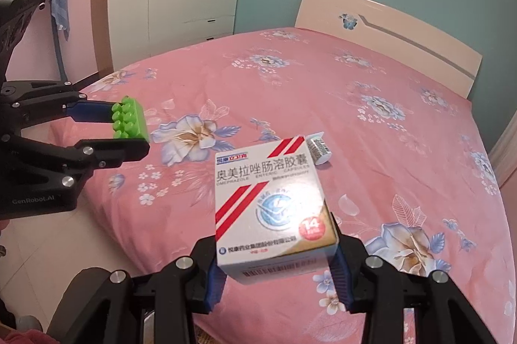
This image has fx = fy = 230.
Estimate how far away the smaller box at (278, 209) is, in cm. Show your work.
Actual size ≈ 4.2 cm
Opposite edges: (215, 222), (324, 200)
Apparent size = √((324 − 215)² + (222 − 200)²) = 111 px
Depth = focal length × actual size ÷ apparent size = 230 × 4.2 ÷ 111 = 8.7 cm
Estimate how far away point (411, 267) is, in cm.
39.0
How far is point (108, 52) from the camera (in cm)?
143.6
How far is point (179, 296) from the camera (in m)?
0.059
